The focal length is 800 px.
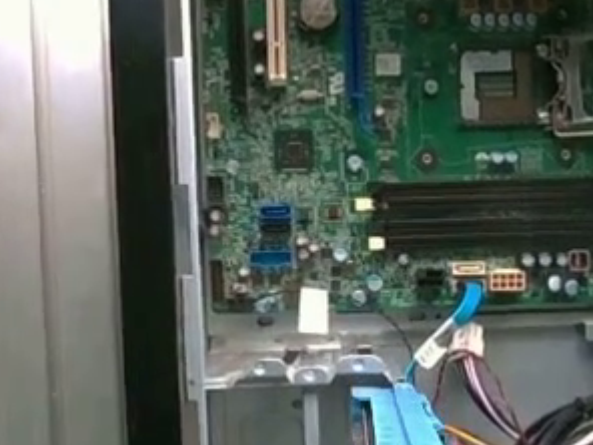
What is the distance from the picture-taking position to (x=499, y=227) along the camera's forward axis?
1.376ft

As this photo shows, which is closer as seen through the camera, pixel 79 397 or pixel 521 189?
pixel 521 189

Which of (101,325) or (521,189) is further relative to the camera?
(101,325)

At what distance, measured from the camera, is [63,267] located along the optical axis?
45.5cm

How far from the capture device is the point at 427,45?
433 mm

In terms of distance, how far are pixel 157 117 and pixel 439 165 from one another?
19.4 centimetres

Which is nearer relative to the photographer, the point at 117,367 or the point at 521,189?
the point at 521,189

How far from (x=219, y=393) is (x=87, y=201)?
0.13m

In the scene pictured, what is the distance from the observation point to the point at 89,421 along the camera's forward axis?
1.468ft

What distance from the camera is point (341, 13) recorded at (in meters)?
0.44

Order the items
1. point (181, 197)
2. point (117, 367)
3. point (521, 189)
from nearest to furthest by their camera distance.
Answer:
point (181, 197), point (521, 189), point (117, 367)

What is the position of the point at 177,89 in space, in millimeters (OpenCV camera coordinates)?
(-41, -46, 286)

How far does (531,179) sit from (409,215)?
68 mm

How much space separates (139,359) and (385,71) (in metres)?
0.23

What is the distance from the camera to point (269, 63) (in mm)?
425

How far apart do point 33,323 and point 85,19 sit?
17.3cm

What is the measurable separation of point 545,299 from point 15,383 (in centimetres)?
30.1

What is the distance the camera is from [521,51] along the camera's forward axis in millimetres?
428

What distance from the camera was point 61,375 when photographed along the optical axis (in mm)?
451

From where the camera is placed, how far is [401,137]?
16.95 inches

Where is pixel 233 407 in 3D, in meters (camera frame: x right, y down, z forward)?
(-0.035, 0.104, 0.440)

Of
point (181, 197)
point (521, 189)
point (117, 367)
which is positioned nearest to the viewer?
point (181, 197)

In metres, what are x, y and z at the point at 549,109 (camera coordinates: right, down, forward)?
(0.136, -0.060, 0.423)
